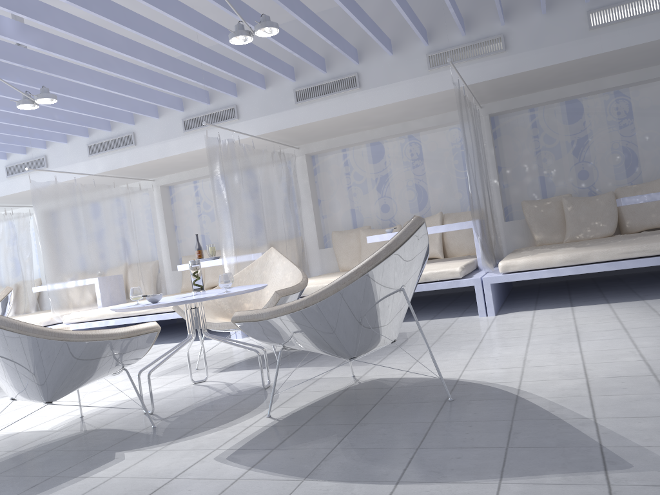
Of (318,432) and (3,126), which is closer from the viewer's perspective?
(318,432)

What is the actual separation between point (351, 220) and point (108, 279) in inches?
118

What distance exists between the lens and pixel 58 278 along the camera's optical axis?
616 centimetres

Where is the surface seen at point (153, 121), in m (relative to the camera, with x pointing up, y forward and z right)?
(1.45, 6.60, -2.03)

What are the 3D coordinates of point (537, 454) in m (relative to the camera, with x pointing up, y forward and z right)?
(-0.60, 1.65, 0.60)

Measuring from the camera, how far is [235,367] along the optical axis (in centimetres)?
373

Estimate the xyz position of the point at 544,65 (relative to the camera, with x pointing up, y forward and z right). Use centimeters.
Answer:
(161, 505, 190)

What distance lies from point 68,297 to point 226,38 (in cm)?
339

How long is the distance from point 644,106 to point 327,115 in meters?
3.24

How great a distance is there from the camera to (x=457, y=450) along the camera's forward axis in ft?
5.79

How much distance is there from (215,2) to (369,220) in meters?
3.57

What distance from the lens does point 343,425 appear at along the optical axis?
218 cm

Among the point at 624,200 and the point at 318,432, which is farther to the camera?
the point at 624,200

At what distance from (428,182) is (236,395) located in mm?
4351

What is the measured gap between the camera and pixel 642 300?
406 cm

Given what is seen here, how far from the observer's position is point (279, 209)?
6.25 m

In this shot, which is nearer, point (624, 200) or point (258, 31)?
point (258, 31)

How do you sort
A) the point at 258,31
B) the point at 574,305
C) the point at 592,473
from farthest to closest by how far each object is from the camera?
the point at 574,305 → the point at 258,31 → the point at 592,473

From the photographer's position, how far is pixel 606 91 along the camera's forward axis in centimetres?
590

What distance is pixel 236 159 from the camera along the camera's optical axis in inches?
217

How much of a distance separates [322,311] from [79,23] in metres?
3.24

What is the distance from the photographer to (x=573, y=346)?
115 inches

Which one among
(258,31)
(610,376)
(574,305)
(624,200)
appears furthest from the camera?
(624,200)
